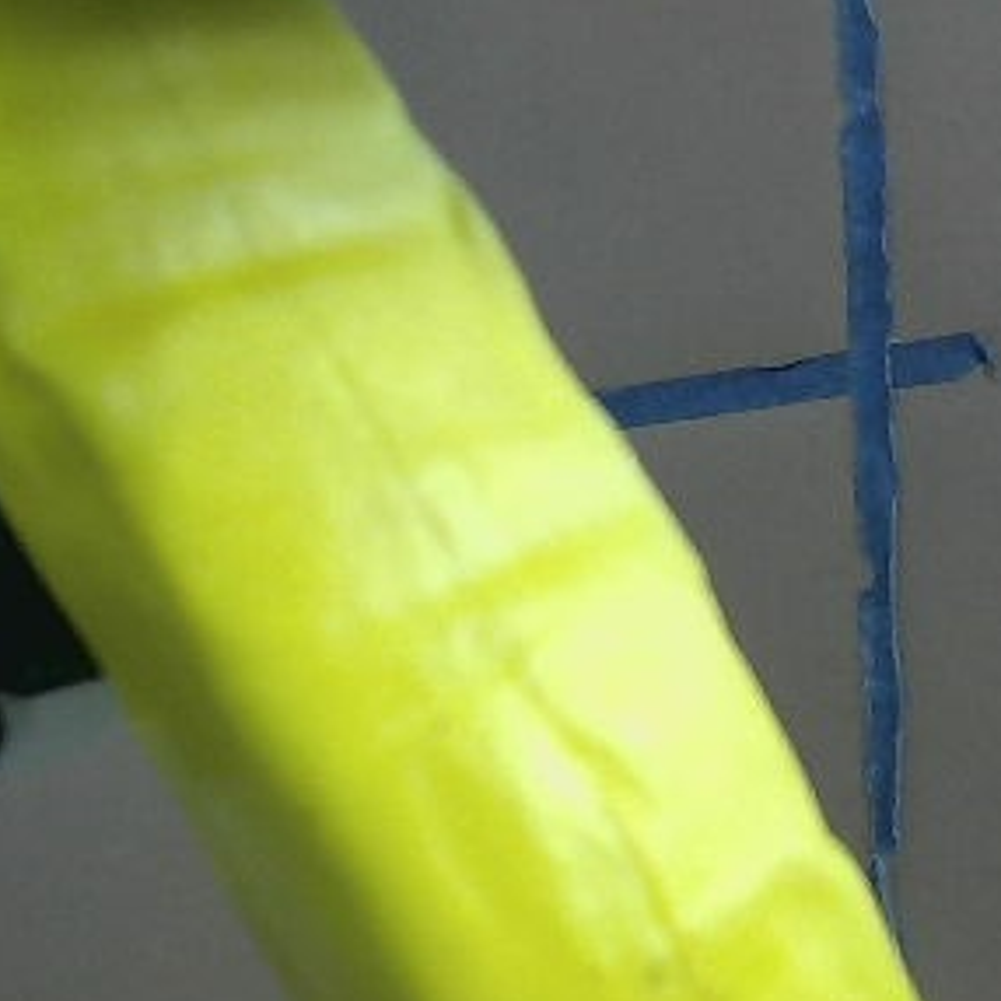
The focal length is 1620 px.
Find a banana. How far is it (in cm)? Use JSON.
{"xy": [383, 586], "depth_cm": 11.0}
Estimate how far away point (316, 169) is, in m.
0.118
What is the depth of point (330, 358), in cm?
11.4
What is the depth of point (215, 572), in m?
0.107
